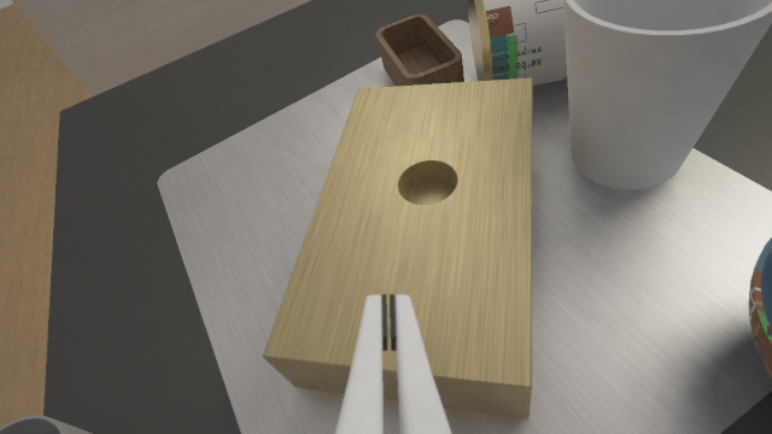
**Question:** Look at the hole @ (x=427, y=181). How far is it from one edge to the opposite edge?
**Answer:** 1.2 inches.

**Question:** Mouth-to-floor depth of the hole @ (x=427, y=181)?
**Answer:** 0.6 inches.

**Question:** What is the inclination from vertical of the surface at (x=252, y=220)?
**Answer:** 90°.

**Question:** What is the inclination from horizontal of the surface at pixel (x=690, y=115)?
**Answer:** 83°.

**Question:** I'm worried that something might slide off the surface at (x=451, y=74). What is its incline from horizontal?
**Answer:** 90°.

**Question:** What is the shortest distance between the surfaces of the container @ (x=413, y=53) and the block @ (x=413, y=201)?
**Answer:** 0.9 inches.

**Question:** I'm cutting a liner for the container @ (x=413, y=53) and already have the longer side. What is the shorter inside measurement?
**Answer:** 1.4 inches.

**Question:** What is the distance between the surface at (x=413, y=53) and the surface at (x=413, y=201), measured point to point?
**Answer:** 7.1 inches.

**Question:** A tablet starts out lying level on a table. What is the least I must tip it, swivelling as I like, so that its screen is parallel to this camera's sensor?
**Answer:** 40°.

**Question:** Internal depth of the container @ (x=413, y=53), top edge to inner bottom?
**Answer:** 1.0 inches.

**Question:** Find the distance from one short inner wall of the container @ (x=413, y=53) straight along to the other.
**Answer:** 2.9 inches.

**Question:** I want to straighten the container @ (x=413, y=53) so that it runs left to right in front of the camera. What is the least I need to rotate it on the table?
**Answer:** 71°.

